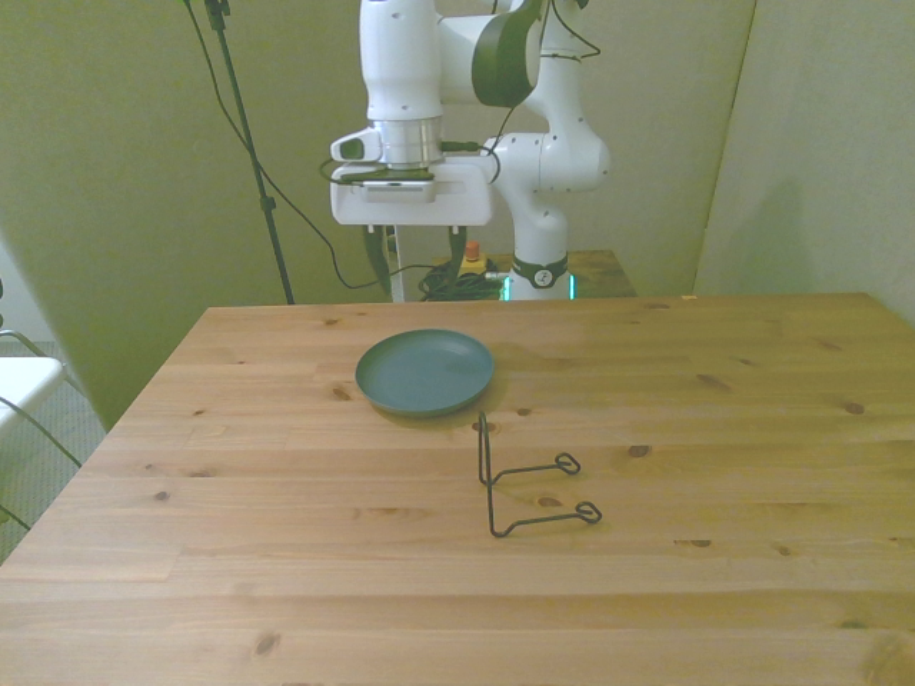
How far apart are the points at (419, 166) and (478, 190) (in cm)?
7.4
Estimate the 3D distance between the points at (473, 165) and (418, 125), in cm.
7.7
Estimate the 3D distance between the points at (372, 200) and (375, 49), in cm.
16.9
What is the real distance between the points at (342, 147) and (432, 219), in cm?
13.2
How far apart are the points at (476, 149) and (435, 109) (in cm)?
6.4
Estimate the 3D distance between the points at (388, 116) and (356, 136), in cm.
5.1
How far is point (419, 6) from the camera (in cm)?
57.2
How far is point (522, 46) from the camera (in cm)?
61.4
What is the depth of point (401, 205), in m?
0.684
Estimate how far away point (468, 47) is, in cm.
62.4
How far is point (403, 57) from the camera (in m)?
0.582
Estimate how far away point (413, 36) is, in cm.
57.7
